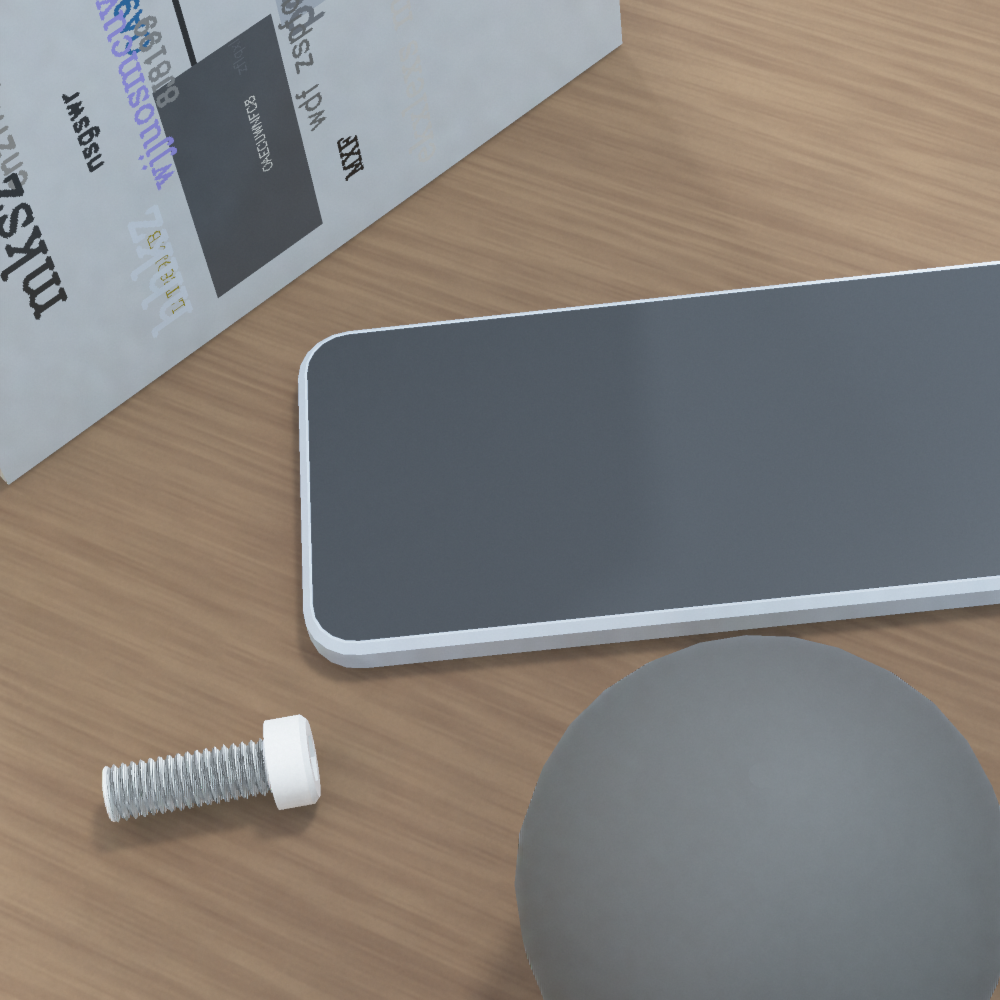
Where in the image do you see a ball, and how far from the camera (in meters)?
[761, 837], 0.316 meters

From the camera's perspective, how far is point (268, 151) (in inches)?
17.17

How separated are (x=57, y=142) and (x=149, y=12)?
27 millimetres

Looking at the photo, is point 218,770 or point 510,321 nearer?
point 218,770

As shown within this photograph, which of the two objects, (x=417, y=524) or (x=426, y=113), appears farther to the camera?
(x=426, y=113)

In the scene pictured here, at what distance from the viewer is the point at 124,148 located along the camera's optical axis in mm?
409

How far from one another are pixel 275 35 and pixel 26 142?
52mm

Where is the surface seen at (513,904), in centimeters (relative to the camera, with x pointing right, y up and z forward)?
(0.2, -6.8, 39.2)

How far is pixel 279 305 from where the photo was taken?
1.525ft

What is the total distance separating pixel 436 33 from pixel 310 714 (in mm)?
133

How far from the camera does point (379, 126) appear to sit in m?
0.454

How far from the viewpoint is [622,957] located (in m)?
0.322

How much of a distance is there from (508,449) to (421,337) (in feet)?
0.103

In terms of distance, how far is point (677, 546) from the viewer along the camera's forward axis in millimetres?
417

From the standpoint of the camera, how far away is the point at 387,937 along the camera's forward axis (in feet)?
1.284

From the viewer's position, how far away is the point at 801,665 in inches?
13.23

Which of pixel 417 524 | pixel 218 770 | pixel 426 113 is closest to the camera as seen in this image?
pixel 218 770

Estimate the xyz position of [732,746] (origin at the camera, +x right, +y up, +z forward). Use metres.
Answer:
(0.032, -0.034, 0.323)
